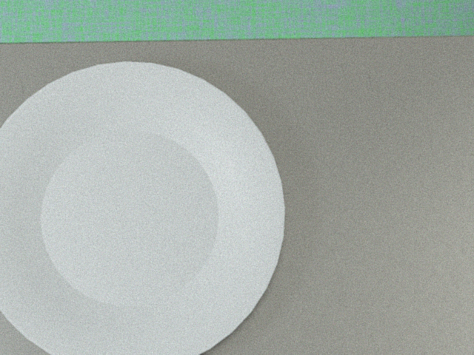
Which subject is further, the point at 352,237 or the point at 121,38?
the point at 121,38

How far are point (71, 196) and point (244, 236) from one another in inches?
5.88

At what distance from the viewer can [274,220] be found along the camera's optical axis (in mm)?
1021

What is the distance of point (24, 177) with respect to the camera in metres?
1.040

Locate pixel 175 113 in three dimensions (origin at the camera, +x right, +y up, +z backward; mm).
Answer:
(-52, 54, -1048)

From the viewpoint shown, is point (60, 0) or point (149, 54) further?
point (60, 0)

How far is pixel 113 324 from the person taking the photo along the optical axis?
3.347 ft

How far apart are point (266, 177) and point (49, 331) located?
21.8cm

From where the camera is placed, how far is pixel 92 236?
1037 mm

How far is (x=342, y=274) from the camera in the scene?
40.72 inches

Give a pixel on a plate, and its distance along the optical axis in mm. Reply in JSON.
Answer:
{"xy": [134, 213], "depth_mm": 1040}

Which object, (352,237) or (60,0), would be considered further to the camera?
(60,0)

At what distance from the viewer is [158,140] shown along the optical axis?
1.050m

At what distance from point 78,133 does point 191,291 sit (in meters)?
0.164

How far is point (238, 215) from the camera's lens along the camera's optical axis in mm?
1034

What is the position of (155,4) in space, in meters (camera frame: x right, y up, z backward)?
(-0.136, 0.287, -2.056)

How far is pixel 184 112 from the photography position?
1.046m

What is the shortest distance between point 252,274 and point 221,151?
108 millimetres
